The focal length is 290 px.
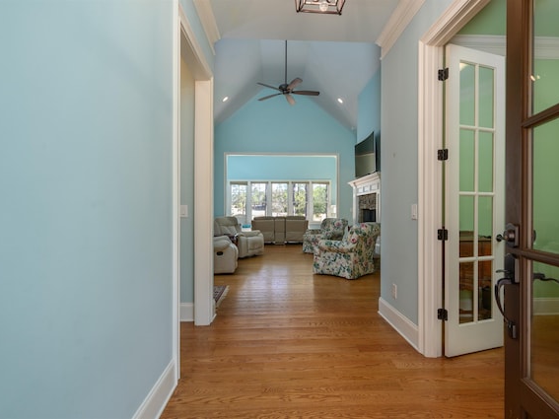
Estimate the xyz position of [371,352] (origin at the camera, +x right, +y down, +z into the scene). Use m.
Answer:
(0.66, 1.03, 2.06)

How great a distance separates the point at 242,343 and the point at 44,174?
6.12 ft

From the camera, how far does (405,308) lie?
7.45ft

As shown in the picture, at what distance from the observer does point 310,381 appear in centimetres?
173

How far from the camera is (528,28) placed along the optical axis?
0.97 metres

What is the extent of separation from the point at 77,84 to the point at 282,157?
10.8m

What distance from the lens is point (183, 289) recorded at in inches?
103

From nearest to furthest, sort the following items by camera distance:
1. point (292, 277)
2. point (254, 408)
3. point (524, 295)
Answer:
point (524, 295) < point (254, 408) < point (292, 277)

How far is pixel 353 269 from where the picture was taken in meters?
4.25

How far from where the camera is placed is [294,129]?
928 centimetres

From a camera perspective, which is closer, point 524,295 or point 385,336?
point 524,295

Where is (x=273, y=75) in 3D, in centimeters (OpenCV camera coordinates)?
(-16, -384, 827)

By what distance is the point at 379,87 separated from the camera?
5628 millimetres

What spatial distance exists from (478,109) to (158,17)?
83.4 inches

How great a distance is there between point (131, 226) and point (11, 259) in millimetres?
518

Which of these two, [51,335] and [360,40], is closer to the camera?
[51,335]

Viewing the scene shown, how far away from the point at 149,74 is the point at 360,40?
7.27ft

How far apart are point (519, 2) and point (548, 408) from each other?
4.44 feet

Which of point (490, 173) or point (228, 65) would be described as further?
point (228, 65)

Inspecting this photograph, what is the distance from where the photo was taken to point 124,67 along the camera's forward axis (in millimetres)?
1149

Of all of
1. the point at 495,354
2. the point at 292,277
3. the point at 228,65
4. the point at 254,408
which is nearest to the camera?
the point at 254,408

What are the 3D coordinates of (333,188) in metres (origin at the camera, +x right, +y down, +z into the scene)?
(2.22, -0.84, 11.69)

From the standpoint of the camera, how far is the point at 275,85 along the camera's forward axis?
9.16 metres
